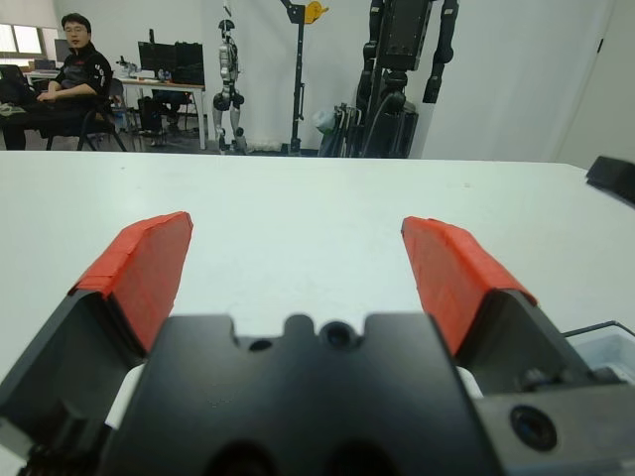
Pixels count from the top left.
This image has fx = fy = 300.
Taking depth into account, what's the distance between the spot at pixel (141, 105) and the spot at pixel (397, 61)? Tell me briefly. Answer: Roughly 3.31m in a straight line.
Can you tell how far the spot at pixel (254, 107) is from the camera? Tell me briefly. Answer: Its depth is about 3.48m.
How much further from the camera does the spot at pixel (141, 105) appear to be than the spot at pixel (457, 90)? Tell me briefly. Answer: The spot at pixel (141, 105) is 1.08m farther back.
